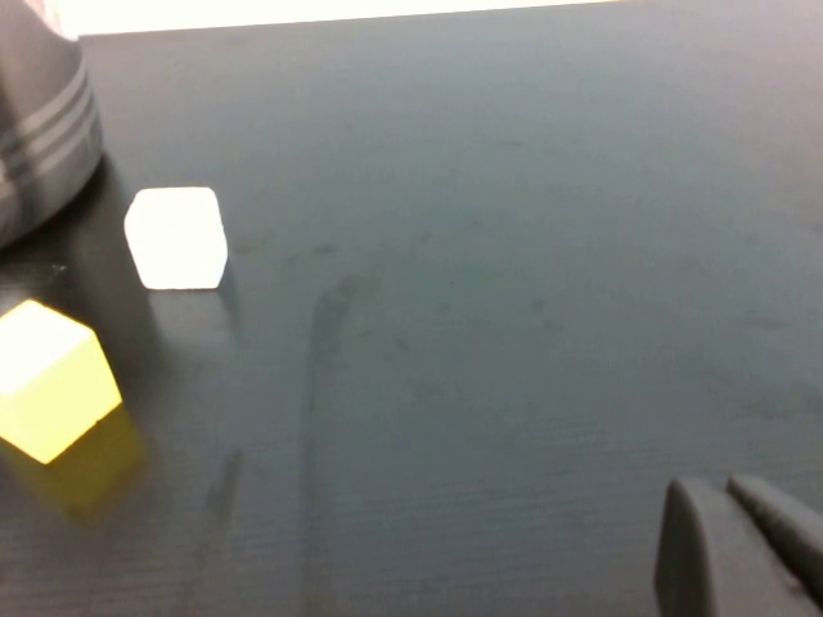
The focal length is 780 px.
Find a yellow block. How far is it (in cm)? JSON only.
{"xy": [52, 378], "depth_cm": 29.0}
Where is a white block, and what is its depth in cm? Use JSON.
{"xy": [178, 237], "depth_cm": 36.1}
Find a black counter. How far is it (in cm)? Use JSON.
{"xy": [515, 257], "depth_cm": 39.2}
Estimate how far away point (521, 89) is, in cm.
53.7
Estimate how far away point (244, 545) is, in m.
0.275
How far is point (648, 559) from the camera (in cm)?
26.6
